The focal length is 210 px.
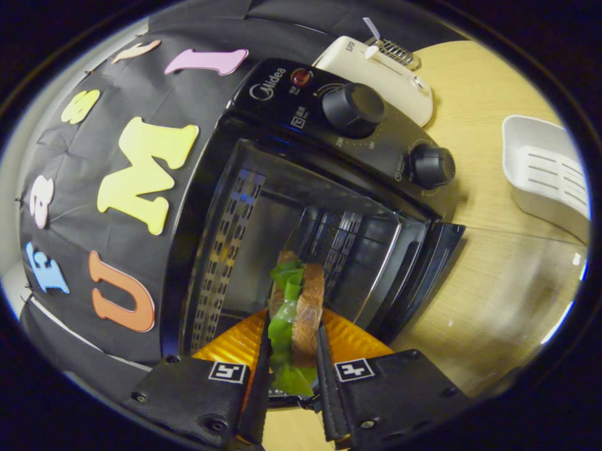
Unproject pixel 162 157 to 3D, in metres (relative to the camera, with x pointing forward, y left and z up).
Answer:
(0.422, 0.372, 0.217)

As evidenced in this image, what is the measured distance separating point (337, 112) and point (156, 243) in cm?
58.2

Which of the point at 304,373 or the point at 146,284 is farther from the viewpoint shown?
the point at 146,284

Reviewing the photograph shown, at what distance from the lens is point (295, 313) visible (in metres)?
0.11

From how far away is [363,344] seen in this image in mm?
85

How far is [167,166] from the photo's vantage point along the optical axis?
43.3cm

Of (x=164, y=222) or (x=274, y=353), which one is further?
(x=164, y=222)

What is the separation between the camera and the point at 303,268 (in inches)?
5.32

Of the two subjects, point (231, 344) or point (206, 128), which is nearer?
point (231, 344)

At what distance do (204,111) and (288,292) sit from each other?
1.814ft

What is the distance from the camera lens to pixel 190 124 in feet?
1.36

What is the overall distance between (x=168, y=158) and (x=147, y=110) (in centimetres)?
23.5

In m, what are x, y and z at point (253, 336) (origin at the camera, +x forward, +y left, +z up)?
(0.095, 0.025, -0.071)

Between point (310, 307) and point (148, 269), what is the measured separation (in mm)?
580

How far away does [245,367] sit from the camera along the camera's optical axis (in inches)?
2.36

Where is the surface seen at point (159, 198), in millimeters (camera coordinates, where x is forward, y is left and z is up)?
(452, 391, 90)

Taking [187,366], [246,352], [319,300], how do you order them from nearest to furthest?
[187,366]
[246,352]
[319,300]

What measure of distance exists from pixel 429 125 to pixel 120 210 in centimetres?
76.2

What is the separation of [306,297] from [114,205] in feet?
2.18

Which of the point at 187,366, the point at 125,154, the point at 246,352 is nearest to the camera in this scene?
the point at 187,366

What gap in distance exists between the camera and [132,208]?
1.426 feet

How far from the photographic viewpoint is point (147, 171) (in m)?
0.42

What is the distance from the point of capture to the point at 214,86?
0.39 m
